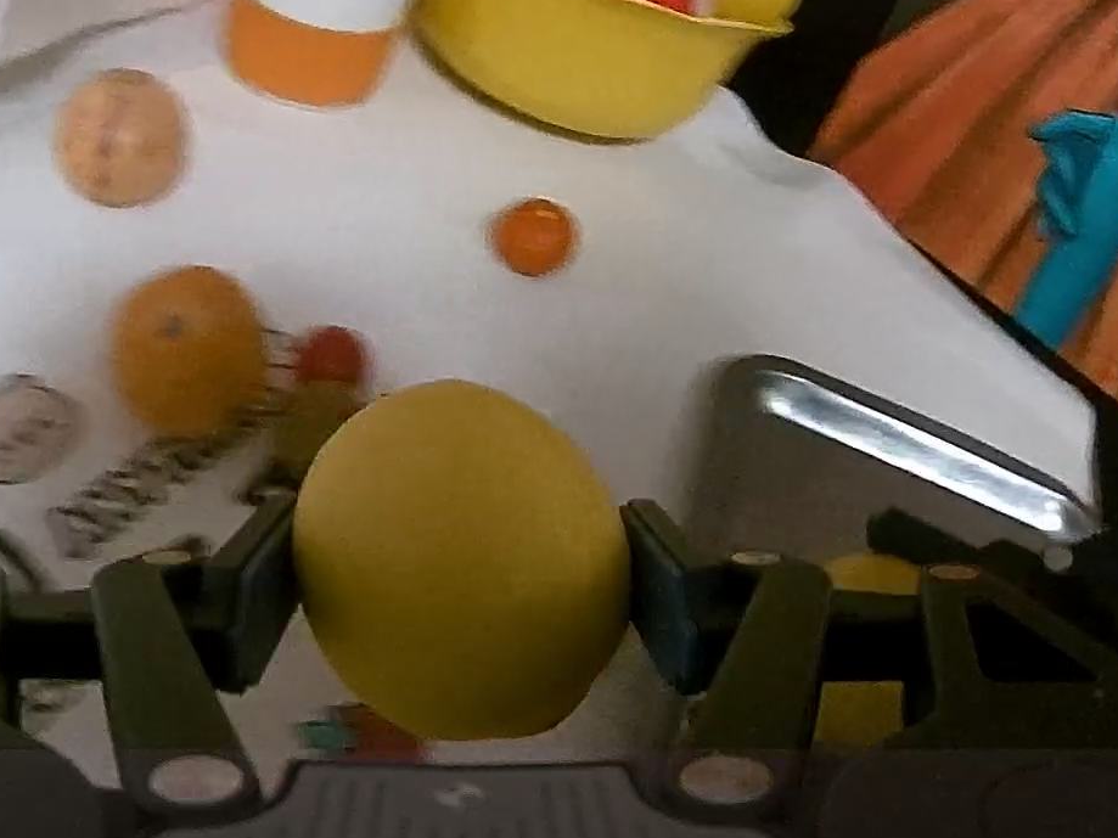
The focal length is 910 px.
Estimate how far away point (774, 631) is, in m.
0.08
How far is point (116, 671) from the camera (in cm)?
7.5
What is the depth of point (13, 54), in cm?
29.1
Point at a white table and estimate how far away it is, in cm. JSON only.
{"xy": [696, 232], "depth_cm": 43.4}
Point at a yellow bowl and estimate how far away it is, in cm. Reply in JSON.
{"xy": [576, 38], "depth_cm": 39.7}
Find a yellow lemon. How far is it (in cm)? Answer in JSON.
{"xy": [459, 557], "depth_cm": 11.7}
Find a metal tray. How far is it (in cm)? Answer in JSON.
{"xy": [893, 453], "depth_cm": 34.2}
